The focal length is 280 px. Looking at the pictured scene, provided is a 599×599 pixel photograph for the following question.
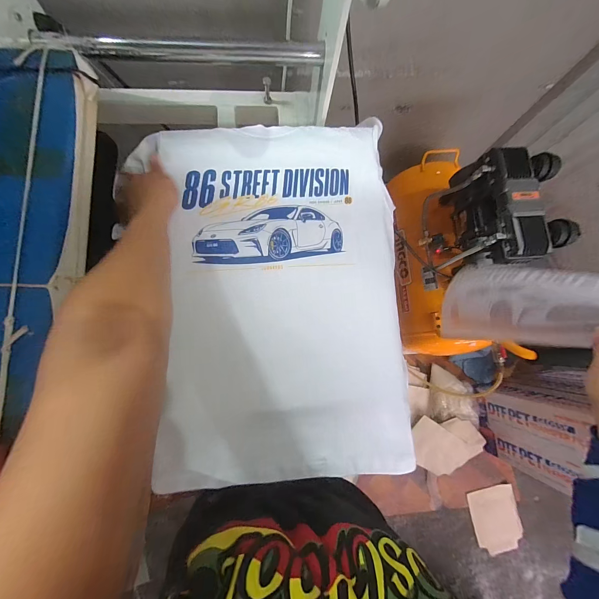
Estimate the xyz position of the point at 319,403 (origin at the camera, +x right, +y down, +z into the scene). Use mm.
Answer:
(32, 167, 441)

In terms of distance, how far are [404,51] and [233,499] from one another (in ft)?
3.451

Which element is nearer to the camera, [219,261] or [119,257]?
[119,257]

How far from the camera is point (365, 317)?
0.464 m

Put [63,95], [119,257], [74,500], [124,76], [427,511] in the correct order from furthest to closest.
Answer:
[427,511] → [124,76] → [63,95] → [119,257] → [74,500]

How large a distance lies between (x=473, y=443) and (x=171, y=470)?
4.425 ft

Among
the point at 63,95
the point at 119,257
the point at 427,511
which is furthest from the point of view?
the point at 427,511

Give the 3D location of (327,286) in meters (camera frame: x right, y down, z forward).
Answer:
(0.047, -0.022, 0.464)

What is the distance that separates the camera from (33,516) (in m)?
0.139

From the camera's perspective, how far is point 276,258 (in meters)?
0.461

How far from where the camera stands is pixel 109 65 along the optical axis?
0.639 meters

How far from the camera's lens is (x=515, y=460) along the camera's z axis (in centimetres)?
116.4

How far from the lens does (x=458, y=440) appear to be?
1262 mm

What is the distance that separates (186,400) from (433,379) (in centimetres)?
124.0

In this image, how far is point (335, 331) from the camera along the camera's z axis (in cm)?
46.4

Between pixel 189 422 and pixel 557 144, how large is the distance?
1348 mm

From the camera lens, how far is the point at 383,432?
0.434 metres

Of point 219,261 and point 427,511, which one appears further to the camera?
point 427,511

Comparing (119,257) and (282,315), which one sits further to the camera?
(282,315)

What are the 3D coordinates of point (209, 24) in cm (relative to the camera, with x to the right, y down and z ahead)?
(-20.4, -62.6, 62.7)

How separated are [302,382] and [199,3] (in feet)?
2.697

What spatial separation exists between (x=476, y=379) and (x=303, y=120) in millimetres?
1347

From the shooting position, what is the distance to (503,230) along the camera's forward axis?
641mm
